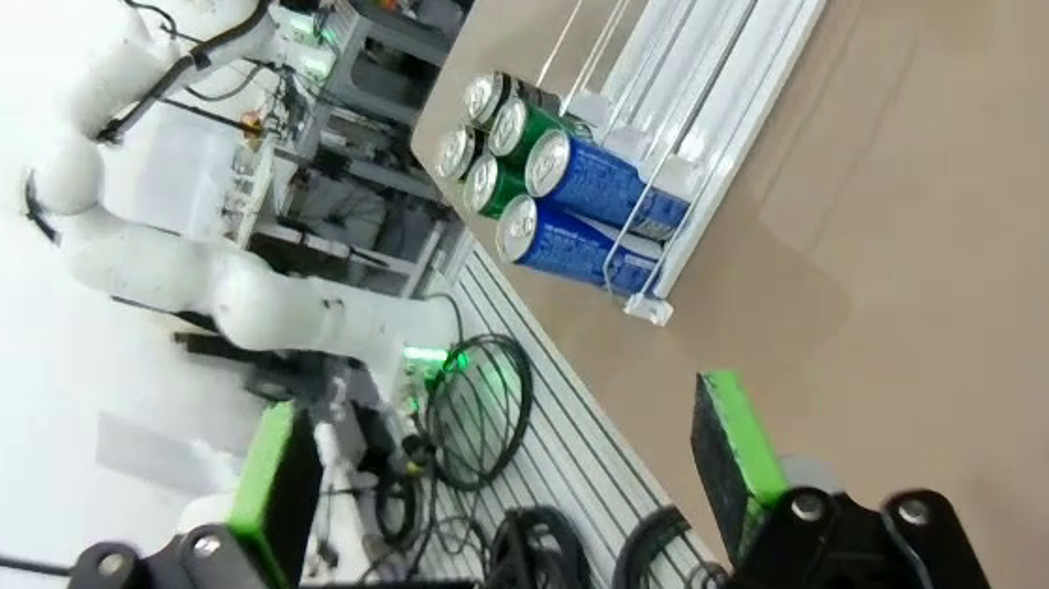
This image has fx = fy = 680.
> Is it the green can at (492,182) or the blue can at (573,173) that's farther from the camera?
The green can.
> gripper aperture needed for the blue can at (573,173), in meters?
0.049 meters.
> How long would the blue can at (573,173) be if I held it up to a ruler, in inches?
5.2 inches.
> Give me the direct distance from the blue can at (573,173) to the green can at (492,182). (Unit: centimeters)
9.8 centimeters.
